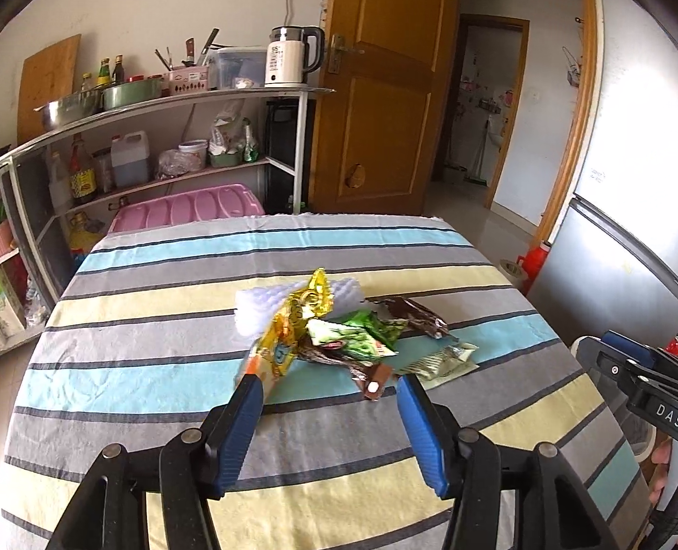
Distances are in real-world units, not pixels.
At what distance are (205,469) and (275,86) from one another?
1.002m

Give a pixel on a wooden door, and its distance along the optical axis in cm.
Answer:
(377, 100), 112.3 cm

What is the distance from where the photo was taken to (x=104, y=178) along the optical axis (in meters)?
0.804

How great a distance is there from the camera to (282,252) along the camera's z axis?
0.341m

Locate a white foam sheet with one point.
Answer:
(256,305)

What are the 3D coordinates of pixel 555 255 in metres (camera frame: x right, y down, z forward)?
(0.614, -0.073, 0.644)

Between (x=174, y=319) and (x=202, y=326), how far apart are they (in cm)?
3.2

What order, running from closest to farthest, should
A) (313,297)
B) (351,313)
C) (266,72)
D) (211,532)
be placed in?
1. (211,532)
2. (313,297)
3. (351,313)
4. (266,72)

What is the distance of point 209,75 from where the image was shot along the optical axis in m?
0.782

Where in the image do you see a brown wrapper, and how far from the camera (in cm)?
(422,319), 25.1 cm

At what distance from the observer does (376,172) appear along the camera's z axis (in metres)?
1.365

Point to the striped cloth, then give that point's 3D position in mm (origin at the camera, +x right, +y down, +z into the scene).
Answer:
[139,379], at (-156, 78, 173)

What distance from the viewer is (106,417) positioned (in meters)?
0.138

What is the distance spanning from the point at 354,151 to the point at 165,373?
124.1 centimetres

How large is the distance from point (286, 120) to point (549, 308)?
127.5 centimetres

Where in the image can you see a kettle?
[289, 55]

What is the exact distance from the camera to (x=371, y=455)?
15.7 cm

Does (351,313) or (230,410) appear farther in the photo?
(351,313)

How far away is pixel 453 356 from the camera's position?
220mm

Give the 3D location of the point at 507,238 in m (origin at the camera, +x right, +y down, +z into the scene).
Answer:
(1.262, -0.302, 1.886)

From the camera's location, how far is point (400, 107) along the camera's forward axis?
3.975 ft

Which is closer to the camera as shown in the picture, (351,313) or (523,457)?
(523,457)

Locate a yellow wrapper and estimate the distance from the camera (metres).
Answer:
[291,328], 0.204 metres
